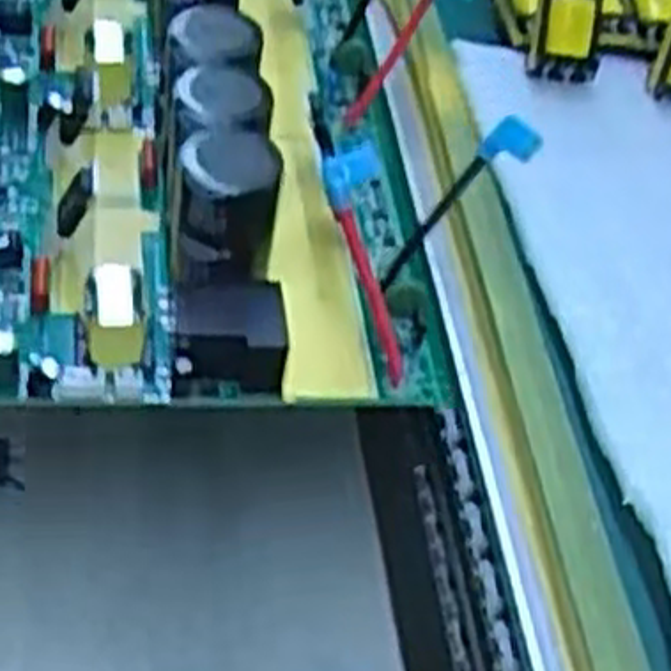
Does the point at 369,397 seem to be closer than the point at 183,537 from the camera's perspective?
Yes

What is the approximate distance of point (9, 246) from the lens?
383 millimetres

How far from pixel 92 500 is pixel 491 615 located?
0.189 metres

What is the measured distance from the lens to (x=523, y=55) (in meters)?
0.471

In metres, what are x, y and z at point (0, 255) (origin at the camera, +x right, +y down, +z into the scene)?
(-0.102, -0.024, 0.380)

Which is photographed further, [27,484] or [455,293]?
[27,484]

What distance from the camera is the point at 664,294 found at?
1.260ft

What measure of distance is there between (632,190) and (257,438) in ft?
0.555

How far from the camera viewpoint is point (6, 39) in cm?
46.0

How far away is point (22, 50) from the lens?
46.4cm

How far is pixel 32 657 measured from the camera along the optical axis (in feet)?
1.333

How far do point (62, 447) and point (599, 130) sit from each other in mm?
228

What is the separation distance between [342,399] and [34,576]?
0.459ft

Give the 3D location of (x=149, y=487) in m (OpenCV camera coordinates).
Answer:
(-0.071, 0.058, 0.473)

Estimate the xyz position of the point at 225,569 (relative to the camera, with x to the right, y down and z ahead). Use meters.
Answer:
(-0.040, 0.085, 0.449)

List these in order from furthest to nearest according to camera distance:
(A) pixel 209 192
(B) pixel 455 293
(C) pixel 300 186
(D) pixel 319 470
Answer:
1. (D) pixel 319 470
2. (C) pixel 300 186
3. (B) pixel 455 293
4. (A) pixel 209 192

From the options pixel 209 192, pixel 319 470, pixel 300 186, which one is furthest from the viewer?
pixel 319 470

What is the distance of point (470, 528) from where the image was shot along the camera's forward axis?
347 millimetres

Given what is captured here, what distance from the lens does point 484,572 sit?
337 millimetres

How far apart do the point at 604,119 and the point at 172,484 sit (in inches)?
8.10

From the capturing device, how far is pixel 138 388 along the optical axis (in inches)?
13.94

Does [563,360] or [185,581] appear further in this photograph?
[185,581]

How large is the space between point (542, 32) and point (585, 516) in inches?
8.07
